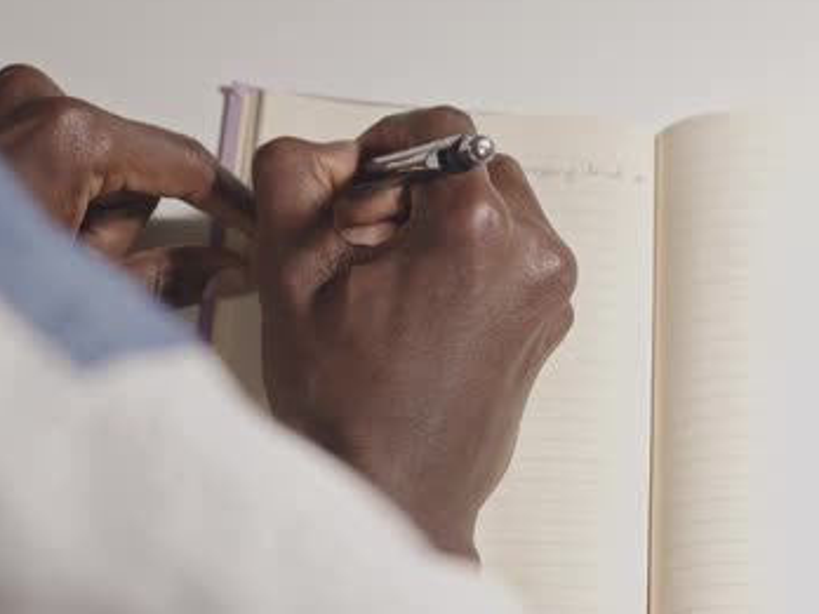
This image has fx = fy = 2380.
### What's the depth to the pen at (427,161), in mm?
703 millimetres

### Find the distance between pixel (808,217) and the camera. Report lengths in mm.
750 millimetres

### i need the depth for pixel (238,130)
Report lengths in mm.
778 millimetres

### Distance, the pen at (427,161) to pixel (238,130), in mm?
92 millimetres

### What distance separates pixel (660,478) from the camera, in mm?
720 millimetres

